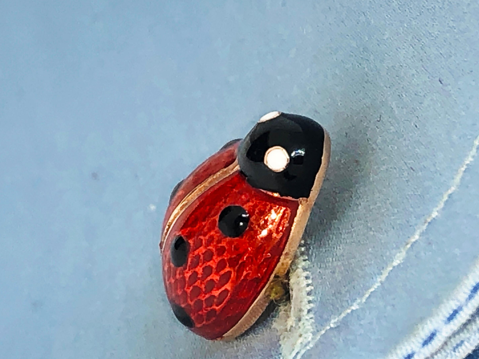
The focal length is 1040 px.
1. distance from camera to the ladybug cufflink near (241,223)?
73 mm
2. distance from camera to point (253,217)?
73 mm
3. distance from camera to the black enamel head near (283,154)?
71 mm
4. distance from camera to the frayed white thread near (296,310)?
74 mm
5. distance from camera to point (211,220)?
74 mm
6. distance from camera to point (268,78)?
90 mm
